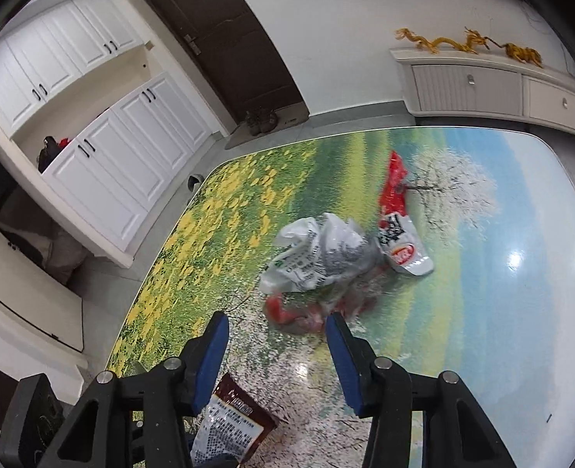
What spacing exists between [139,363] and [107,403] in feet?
0.787

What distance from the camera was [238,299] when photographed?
0.219m

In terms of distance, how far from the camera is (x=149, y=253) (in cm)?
137.3

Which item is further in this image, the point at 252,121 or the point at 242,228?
the point at 252,121

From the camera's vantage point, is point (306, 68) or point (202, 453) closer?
point (202, 453)

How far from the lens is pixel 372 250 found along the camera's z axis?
16.6 centimetres

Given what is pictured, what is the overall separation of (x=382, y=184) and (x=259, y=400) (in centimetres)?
22.8

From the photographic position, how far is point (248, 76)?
1782 mm

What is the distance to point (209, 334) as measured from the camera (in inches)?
3.55

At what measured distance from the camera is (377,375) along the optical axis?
6.7 cm

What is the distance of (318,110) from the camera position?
4.474ft

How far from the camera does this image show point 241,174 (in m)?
0.378

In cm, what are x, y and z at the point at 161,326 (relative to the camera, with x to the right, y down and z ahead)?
(-15.1, 10.8, 24.1)

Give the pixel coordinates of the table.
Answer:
(514, 298)

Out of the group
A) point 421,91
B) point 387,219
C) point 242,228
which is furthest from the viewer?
point 421,91

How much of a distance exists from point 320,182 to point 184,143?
1.980 m

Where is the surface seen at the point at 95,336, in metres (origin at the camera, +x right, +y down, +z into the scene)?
(-1.337, 0.677, 1.145)

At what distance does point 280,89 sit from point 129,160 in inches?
53.66
